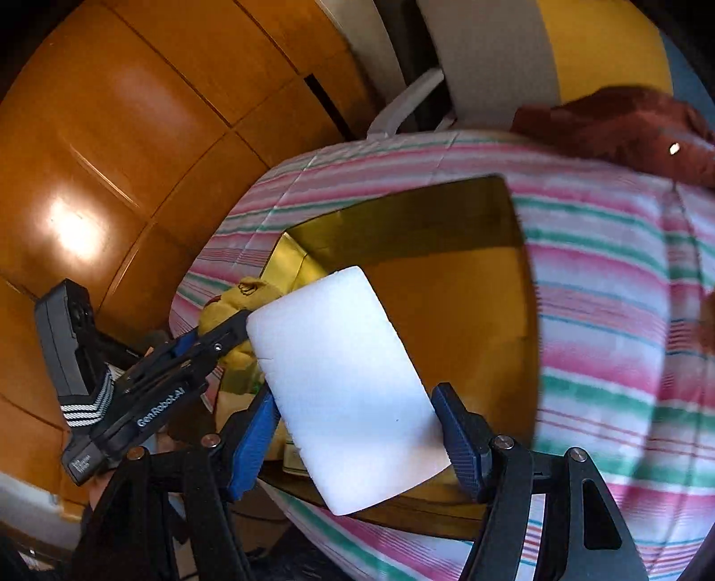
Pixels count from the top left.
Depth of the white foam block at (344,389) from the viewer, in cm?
10.8 cm.
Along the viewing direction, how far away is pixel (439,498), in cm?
15.7 cm or so.
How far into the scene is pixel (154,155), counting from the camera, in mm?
Roughly 525 mm.
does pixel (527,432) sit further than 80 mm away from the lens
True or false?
true
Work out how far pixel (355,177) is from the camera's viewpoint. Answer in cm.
Estimated at 41.2 cm.
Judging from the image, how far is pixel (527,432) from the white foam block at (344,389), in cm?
13.9 cm or so.
